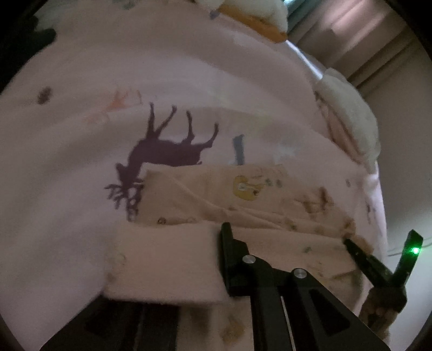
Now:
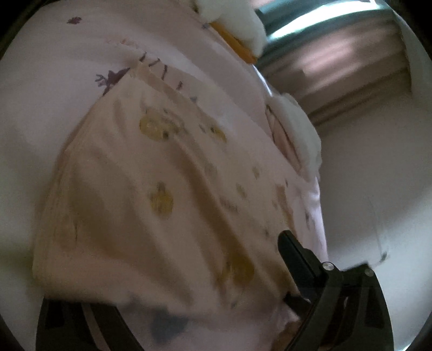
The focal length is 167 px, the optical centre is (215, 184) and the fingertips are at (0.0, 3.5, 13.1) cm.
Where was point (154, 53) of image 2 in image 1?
[167, 90]
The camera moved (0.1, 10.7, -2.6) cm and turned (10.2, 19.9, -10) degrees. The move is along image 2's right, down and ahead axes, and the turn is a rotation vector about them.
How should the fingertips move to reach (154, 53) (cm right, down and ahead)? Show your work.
Same point in image 1: (167, 90)
Lens distortion: too large to triangulate
Depth ≈ 17.3 cm
Right of the camera ≈ -8.8 cm
Down from the camera ≈ -19.0 cm
Offset = (right, down, depth) - fingertips = (-8.8, -19.0, 17.3) - (0.0, 3.5, 13.1) = (-8.8, -22.5, 4.2) cm
Between the fingers? no
